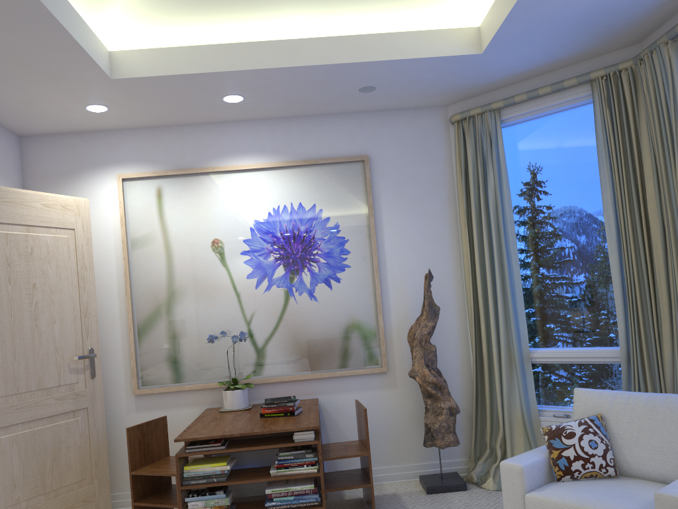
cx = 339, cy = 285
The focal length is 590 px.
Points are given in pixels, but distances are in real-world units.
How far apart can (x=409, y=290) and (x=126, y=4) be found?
92.9 inches

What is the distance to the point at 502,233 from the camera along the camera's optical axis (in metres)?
3.70

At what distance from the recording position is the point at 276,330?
154 inches

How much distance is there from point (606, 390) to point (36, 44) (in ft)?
10.1

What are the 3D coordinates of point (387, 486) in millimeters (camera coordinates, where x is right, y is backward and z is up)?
(317, -3821, -1307)

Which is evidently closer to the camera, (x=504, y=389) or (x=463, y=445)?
(x=504, y=389)

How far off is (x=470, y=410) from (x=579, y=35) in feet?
7.73

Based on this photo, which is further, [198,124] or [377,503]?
[198,124]

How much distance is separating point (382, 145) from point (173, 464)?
2434 millimetres

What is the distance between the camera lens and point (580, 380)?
3.51 m

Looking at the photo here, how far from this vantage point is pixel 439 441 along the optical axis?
11.9 feet

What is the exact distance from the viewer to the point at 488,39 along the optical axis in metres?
3.05

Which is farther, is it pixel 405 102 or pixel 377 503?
pixel 405 102

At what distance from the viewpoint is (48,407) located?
337cm

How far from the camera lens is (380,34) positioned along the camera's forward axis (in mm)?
3166

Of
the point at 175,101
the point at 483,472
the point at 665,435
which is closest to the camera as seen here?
the point at 665,435

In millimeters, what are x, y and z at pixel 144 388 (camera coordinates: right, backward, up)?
(-1281, -3866, -676)

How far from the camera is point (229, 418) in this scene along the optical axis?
3.44 metres

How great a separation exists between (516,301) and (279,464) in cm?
179

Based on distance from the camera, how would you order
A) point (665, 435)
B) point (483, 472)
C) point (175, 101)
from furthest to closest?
1. point (483, 472)
2. point (175, 101)
3. point (665, 435)

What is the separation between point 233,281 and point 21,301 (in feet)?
4.10

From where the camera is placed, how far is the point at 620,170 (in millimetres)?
3266

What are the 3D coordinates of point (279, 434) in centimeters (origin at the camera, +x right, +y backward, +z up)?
(-32, -321, -81)
